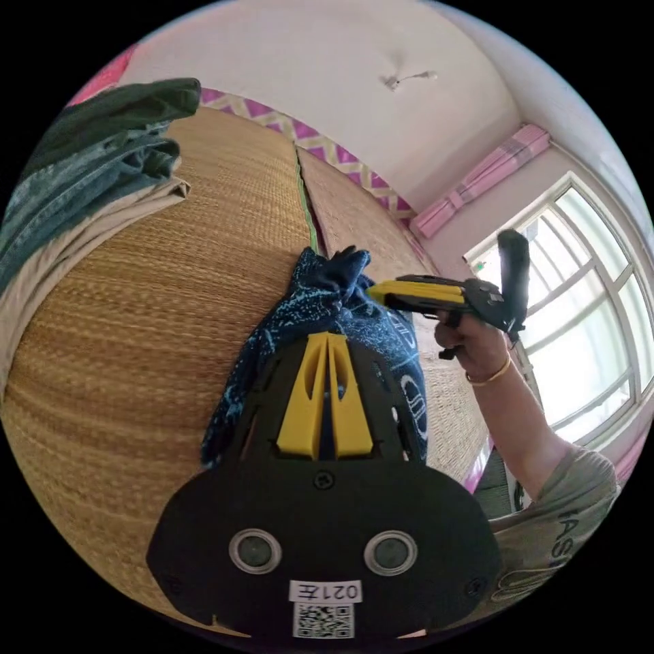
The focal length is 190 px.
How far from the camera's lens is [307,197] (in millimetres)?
513

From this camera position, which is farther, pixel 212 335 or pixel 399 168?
pixel 399 168

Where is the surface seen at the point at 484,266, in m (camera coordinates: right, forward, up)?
(1.542, 1.499, 0.661)

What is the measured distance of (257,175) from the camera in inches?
15.37

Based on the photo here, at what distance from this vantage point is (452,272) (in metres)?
1.69

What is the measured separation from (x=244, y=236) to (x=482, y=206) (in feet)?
7.72

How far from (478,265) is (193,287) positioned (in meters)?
2.21

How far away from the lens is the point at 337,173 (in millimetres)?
1258

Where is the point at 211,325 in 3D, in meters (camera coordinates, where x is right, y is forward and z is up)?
(-0.127, 0.181, 0.007)

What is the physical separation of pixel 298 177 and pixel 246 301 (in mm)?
623

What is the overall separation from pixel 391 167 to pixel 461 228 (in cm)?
96.7

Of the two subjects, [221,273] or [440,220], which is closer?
[221,273]

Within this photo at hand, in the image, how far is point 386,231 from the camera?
102.7 centimetres

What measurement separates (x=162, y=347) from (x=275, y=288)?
16.3 centimetres

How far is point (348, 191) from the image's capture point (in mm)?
1020

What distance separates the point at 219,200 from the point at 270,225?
109mm

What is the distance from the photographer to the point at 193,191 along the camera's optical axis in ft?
0.76

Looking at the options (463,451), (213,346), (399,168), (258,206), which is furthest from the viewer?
(399,168)

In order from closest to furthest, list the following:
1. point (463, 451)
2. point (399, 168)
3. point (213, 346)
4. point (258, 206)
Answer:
1. point (213, 346)
2. point (258, 206)
3. point (463, 451)
4. point (399, 168)

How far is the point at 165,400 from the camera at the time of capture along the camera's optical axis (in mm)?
123

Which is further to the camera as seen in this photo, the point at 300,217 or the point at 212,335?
the point at 300,217

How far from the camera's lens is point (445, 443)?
1.314 feet

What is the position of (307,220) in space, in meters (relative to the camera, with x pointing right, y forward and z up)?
(-0.057, 0.410, 0.264)
